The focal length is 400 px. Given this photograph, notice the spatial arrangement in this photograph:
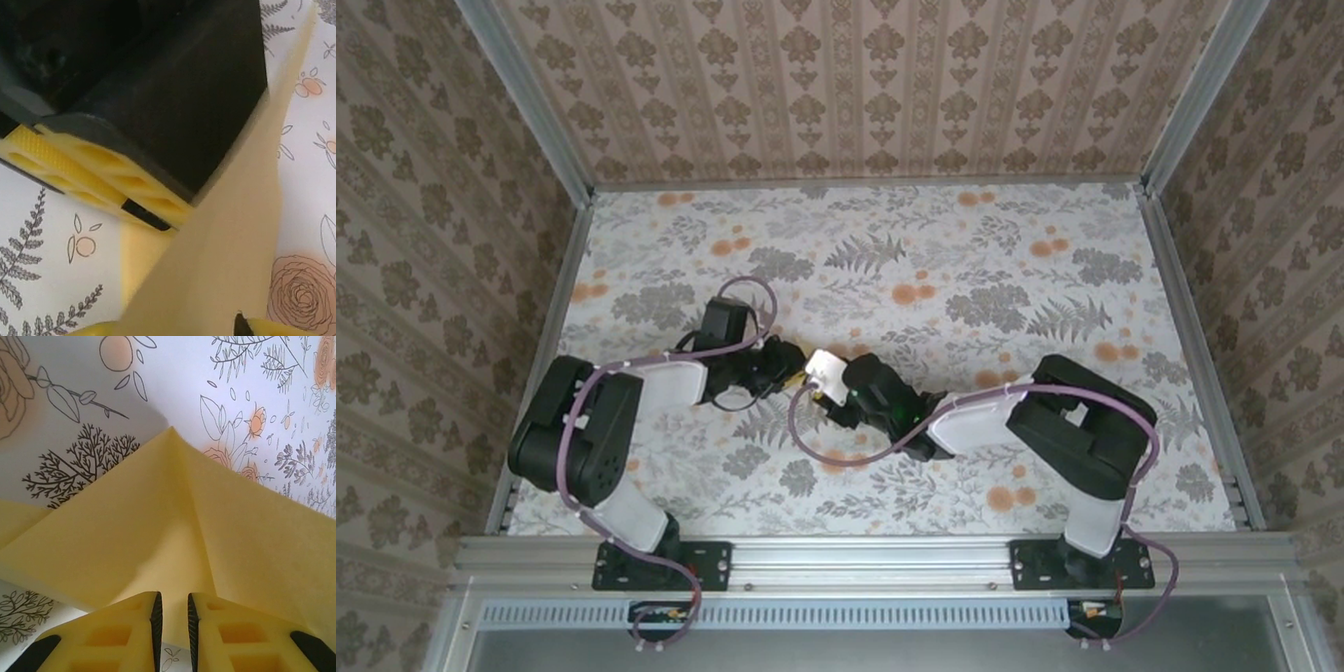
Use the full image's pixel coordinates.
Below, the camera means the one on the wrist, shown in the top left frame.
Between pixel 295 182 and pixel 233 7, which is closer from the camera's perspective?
pixel 233 7

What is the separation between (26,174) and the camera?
0.392ft

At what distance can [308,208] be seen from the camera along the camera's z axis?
185mm

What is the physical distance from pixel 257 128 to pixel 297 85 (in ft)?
0.466

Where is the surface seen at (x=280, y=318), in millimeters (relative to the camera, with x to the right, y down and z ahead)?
(44, 59, 153)

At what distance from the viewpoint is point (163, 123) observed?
76mm

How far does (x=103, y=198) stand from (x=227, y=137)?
43mm

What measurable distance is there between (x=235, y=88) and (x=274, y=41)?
0.562ft

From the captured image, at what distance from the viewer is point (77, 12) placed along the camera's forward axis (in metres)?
0.069

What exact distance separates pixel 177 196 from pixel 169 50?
3.0 centimetres

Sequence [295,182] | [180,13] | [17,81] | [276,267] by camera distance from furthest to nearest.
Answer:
[295,182]
[276,267]
[180,13]
[17,81]

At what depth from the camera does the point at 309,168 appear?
19.9cm

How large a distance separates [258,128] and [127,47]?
4.3 cm

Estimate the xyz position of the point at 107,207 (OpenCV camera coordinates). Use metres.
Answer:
(-0.019, 0.012, 0.124)

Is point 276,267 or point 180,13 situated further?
point 276,267

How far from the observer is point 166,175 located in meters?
0.079

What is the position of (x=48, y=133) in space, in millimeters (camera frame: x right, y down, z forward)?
(-23, -7, 80)

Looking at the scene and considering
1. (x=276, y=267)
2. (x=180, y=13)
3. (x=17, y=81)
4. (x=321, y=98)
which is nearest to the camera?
(x=17, y=81)

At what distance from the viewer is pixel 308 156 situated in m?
0.203

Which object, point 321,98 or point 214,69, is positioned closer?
point 214,69

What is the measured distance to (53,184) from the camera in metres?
0.120

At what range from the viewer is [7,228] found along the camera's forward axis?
0.469 ft

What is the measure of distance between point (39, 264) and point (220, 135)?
0.085 metres
